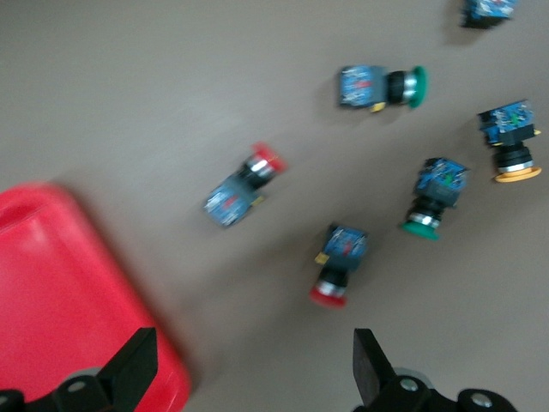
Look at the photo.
Operator: Depth ordering question: the point at [104, 377] in front of the point at [478, 84] relative to the camera? (Y/N)
Robot: Y
Operator: How far from the camera would you say the red buttons @ [242, 185] is?
Robot: The depth of the red buttons @ [242, 185] is 30.1 cm.
Operator: What's the depth of the point at [107, 221] in this frame?
Robot: Looking through the camera, the point at [107, 221] is about 32.1 cm away.
Operator: From where this photo was taken, how far away is the point at [174, 143]?
Robot: The z-distance from the camera to the point at [174, 143] is 31.7 cm.
